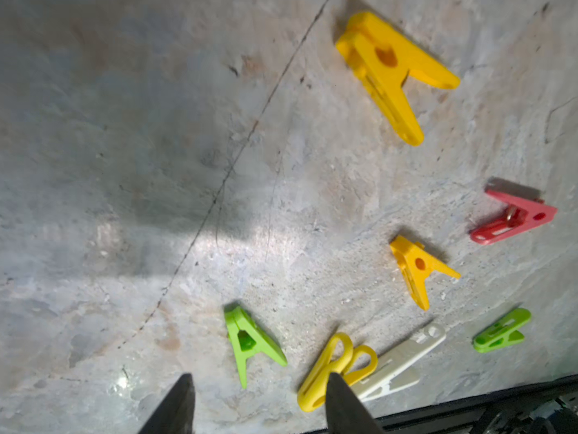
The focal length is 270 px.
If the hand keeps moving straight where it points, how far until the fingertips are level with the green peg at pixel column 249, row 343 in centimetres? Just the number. 4.4
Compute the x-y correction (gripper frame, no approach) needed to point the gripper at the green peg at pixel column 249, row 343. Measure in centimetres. left by 0.6, down by 3.1
